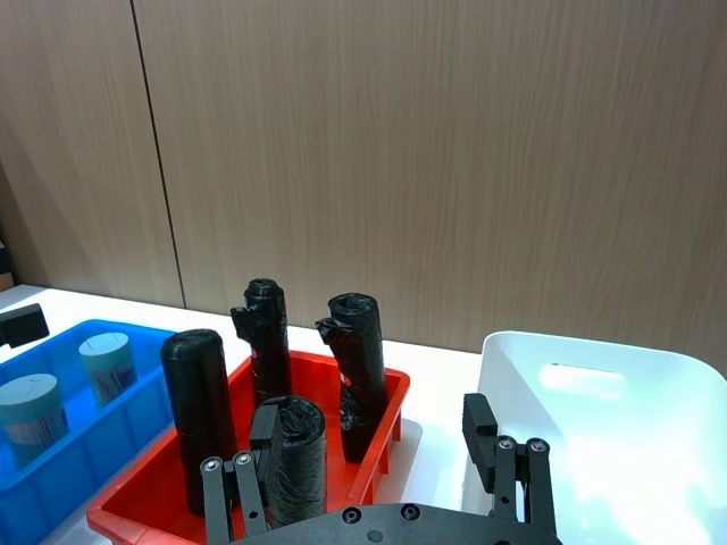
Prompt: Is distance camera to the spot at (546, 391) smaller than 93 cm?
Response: yep

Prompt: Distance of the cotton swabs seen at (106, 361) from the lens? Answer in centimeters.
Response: Looks like 47.2 cm.

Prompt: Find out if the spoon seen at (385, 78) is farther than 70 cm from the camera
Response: There isn't a spoon in this view.

